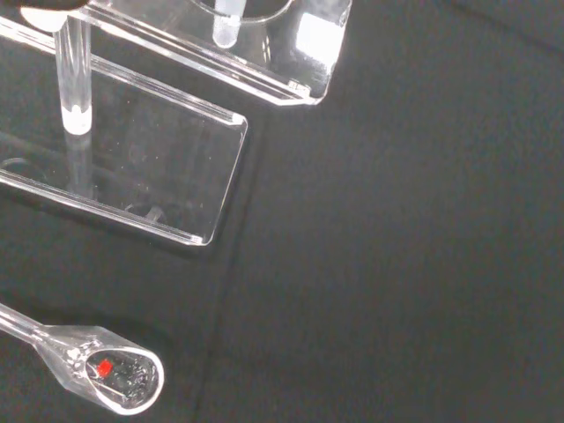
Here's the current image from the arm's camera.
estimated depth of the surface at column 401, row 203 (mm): 407
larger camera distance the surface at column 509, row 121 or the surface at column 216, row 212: surface at column 509, row 121
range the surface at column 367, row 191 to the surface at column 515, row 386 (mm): 179
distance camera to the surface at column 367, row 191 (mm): 399
